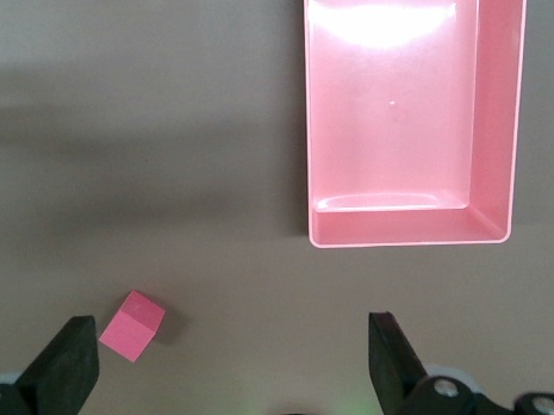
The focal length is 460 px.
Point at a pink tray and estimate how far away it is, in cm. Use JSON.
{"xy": [416, 48], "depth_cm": 60.5}
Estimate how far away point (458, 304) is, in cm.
68.2
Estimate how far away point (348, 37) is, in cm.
60.5
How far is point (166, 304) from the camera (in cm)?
70.0
